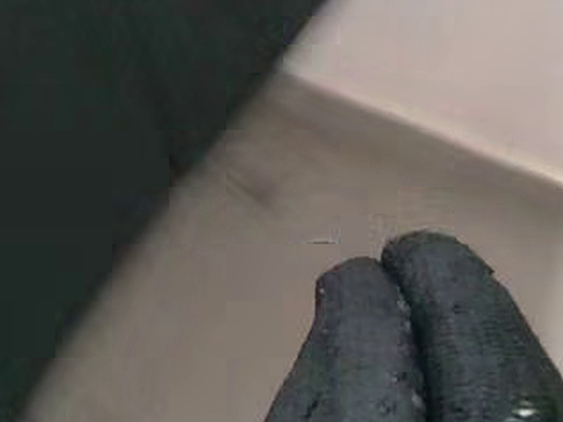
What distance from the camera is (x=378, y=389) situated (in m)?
0.07

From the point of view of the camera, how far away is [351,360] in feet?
0.23

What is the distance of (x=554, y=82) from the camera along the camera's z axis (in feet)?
2.85

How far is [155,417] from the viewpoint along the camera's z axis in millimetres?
838

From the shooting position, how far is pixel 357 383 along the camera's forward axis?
0.215 ft
